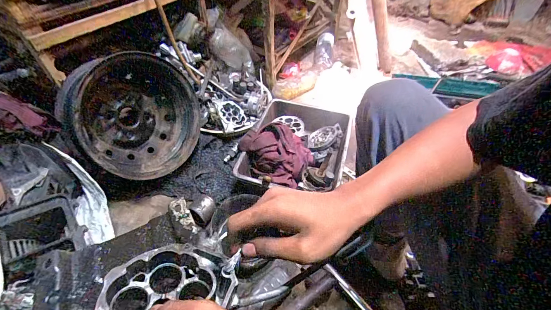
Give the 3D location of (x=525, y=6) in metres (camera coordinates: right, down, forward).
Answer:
(1.530, -0.910, 1.654)

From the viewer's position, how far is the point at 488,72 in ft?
4.244

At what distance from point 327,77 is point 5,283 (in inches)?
60.70

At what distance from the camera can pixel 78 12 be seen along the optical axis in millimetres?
685

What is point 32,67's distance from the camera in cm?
73.8

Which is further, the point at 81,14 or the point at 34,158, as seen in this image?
the point at 81,14

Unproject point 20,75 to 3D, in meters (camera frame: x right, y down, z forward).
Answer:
(-0.679, -0.211, 0.717)

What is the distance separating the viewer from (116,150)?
2.713ft

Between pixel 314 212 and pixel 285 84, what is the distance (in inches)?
39.21

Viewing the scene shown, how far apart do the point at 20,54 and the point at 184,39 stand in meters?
0.475

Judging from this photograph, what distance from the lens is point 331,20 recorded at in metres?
1.380

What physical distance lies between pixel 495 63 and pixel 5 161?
6.173 feet

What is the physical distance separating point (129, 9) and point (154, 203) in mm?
573

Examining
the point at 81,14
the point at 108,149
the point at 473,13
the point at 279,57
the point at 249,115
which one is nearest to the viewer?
the point at 81,14

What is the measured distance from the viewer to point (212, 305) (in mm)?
208

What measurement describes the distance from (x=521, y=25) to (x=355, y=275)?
78.02 inches

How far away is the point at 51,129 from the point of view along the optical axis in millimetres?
635

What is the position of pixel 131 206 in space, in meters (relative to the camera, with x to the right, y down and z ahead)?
(-0.438, 0.157, 0.819)

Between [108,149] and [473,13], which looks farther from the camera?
[473,13]

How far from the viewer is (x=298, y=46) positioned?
52.87 inches

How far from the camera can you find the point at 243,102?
1.026 m

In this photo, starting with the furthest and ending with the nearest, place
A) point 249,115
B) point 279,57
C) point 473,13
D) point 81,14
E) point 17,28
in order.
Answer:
point 473,13 > point 279,57 > point 249,115 > point 81,14 > point 17,28

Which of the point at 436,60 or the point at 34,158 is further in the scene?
the point at 436,60
